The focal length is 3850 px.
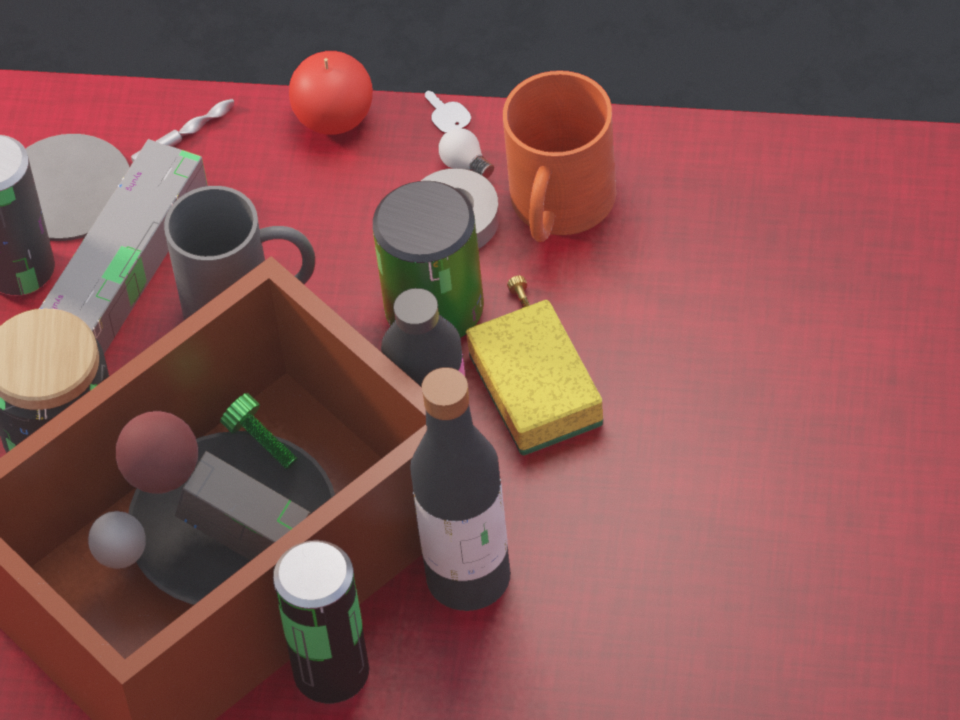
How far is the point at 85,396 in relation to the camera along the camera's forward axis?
2680 mm

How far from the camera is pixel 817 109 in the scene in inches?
159.72

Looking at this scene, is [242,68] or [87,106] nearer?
[87,106]

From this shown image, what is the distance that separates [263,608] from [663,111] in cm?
56.8

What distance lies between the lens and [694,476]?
2.75 meters

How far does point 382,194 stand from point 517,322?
184 mm

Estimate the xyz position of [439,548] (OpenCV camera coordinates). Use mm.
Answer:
(-28, 129, 2640)

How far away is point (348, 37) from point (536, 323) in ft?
4.61

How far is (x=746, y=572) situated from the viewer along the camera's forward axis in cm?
270.2

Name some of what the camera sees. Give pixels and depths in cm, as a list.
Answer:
- sponge (535, 377): 277.2 cm

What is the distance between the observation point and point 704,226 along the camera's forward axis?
2882 millimetres

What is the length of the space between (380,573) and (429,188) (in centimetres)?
28.6

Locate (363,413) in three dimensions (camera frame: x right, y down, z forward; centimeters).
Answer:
(-8.3, 3.8, 274.8)

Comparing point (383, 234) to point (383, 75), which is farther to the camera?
point (383, 75)

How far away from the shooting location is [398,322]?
2.66 metres

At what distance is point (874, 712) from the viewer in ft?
8.63

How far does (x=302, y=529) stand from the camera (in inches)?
102.51

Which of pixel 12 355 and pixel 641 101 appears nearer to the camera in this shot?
pixel 12 355
